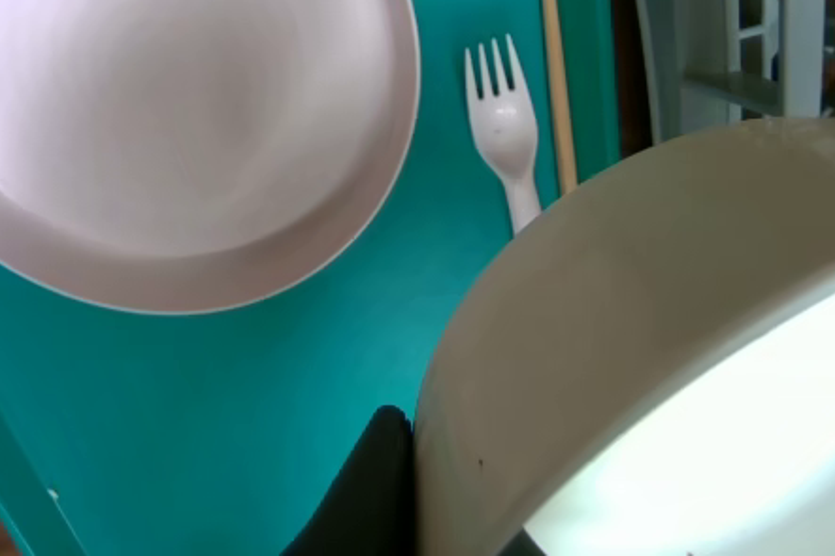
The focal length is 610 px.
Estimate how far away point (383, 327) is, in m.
0.28
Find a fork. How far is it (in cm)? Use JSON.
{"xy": [500, 104], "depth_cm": 23.7}
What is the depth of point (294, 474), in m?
0.31
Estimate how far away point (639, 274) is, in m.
0.06
